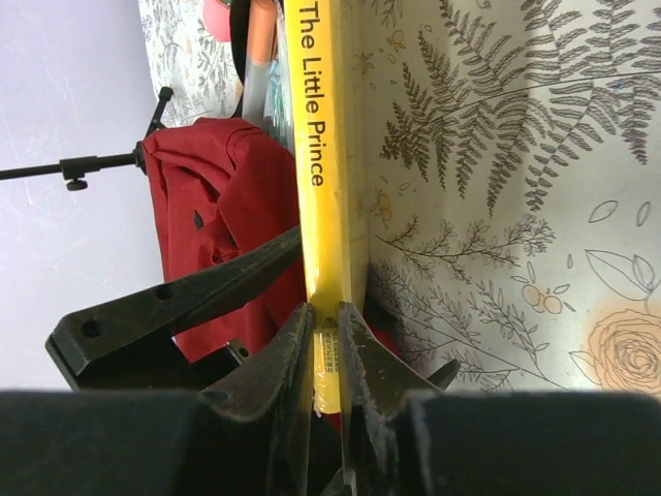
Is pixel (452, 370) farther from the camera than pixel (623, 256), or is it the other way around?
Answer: pixel (452, 370)
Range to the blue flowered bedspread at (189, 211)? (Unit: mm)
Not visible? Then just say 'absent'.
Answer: absent
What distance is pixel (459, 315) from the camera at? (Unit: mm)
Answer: 240 millimeters
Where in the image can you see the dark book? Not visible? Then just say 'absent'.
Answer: absent
